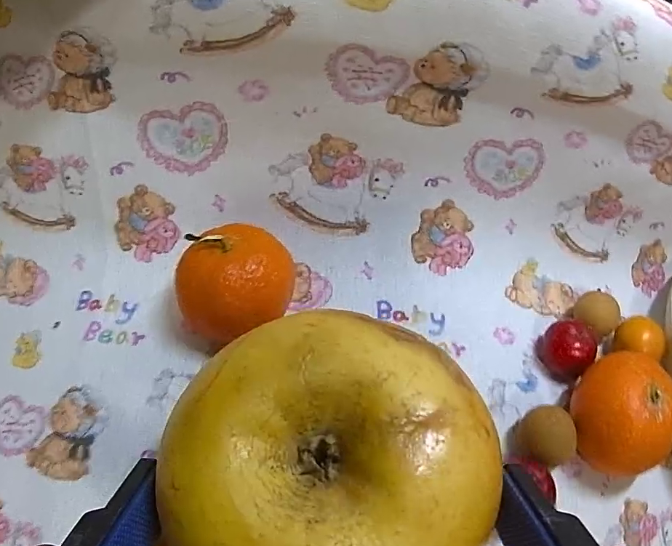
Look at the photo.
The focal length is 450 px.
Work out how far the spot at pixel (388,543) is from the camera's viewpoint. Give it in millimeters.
68 mm.
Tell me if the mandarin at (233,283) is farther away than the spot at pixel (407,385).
Yep
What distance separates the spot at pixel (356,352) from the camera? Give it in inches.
Somewhere near 3.5 in.
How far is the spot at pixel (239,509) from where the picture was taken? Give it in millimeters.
Looks like 71 mm.
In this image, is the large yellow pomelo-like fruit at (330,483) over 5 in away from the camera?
Nope
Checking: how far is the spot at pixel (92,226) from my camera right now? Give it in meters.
0.179 m, roughly.
